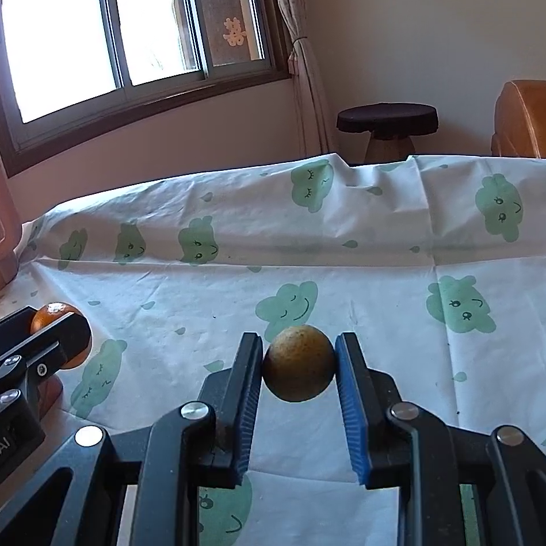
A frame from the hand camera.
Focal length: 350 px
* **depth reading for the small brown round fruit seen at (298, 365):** 4.3 inches
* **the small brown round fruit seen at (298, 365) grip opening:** 1.0 inches
